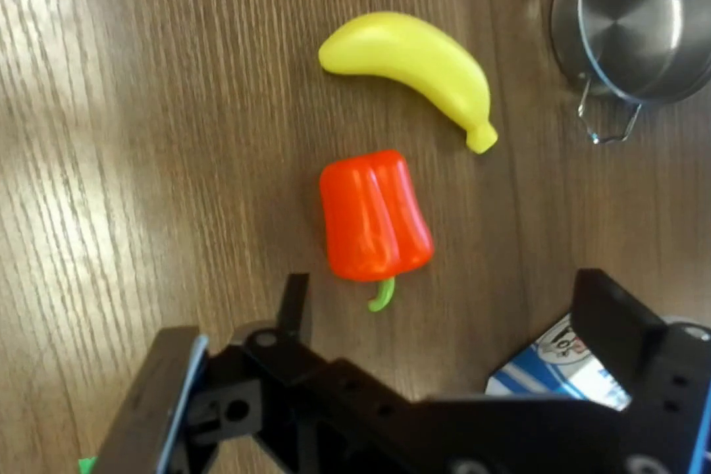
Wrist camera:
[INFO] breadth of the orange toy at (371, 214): 4.7 cm
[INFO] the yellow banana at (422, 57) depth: 21.7 cm
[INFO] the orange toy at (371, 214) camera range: 22.0 cm
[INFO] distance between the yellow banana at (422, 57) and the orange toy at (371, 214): 7.4 cm
